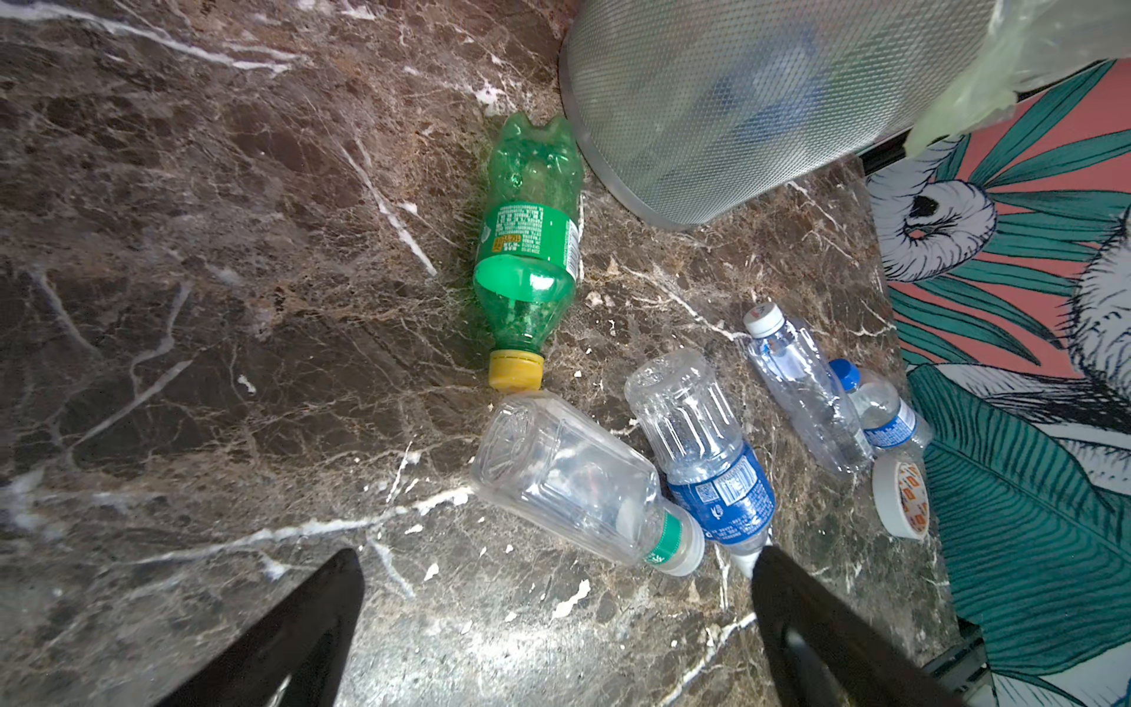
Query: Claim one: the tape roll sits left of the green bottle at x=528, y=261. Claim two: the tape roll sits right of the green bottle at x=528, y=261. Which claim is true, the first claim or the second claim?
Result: The second claim.
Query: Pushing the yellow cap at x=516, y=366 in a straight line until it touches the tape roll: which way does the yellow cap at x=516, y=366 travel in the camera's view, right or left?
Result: Right.
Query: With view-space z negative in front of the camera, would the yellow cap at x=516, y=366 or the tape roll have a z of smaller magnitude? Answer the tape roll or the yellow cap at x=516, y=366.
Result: The yellow cap.
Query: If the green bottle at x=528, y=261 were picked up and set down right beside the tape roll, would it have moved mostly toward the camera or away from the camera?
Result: Away from the camera.
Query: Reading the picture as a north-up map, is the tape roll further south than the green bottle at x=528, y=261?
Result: Yes.
